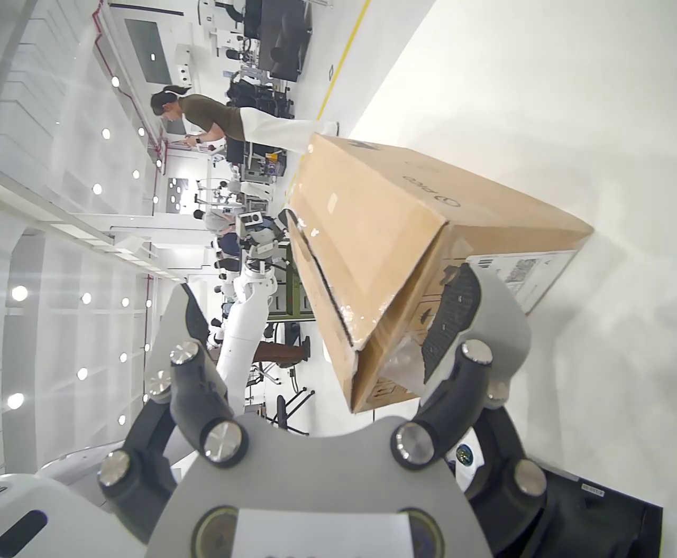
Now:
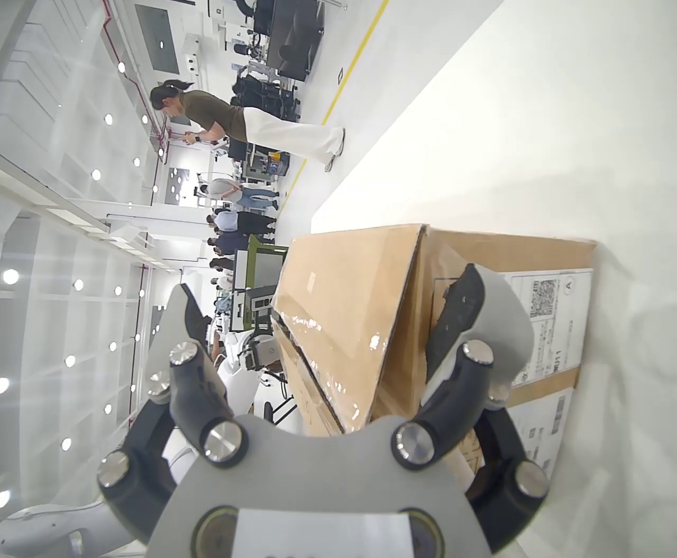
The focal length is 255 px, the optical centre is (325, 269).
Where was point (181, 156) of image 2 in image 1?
[179, 166]
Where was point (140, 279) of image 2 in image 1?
[147, 290]
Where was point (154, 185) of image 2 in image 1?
[154, 196]
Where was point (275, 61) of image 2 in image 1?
[267, 63]
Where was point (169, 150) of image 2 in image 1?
[167, 161]
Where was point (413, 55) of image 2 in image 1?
[398, 45]
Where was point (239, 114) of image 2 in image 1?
[236, 114]
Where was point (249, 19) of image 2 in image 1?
[239, 24]
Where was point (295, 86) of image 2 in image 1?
[287, 87]
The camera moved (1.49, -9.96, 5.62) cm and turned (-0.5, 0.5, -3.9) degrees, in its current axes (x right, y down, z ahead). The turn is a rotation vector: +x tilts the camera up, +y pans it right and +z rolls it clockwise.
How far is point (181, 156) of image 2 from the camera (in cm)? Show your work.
Same point in image 1: (179, 166)
Lens distortion: small
Without the rotation = (179, 166) rotated by (0.5, -0.5, 3.9) degrees = (183, 153)
Disparity in y = 153 - 156 = -3 px, too small to triangulate
Depth by eye: about 540.6 cm
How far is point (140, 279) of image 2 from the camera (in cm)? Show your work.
Same point in image 1: (147, 290)
Lens distortion: small
Without the rotation = (147, 290) rotated by (0.5, -0.5, 3.9) degrees = (143, 276)
Disparity in x = 143 - 140 = 3 px, too small to triangulate
Depth by eye: about 598.4 cm
